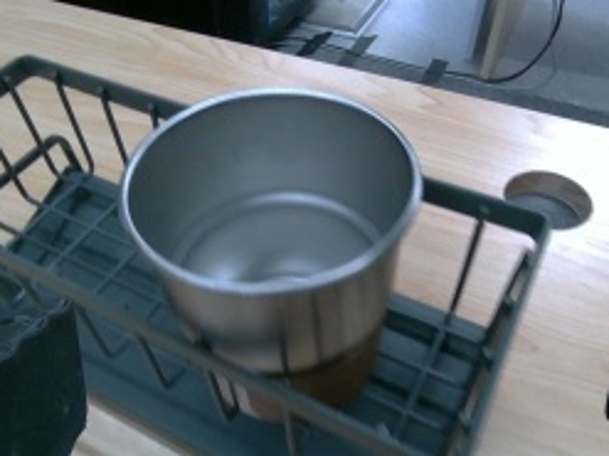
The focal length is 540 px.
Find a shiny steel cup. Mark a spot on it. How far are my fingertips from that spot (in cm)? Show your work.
Where the fingertips would meet: at (342, 311), depth ≈ 11.2 cm
Shiny steel cup: at (269, 205), depth ≈ 18.9 cm
Ahead = object depth - fingertip depth = 18.9 - 11.2 = 7.7 cm
Right of the fingertips ≈ -1.9 cm
Down from the fingertips ≈ -3.3 cm
Straight-line distance = √(ahead² + right² + down²) = √(7.7² + (-1.9)² + (-3.3)²) = 8.6 cm
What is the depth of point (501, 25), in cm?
151.2
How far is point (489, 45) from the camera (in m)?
1.55
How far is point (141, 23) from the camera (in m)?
0.47
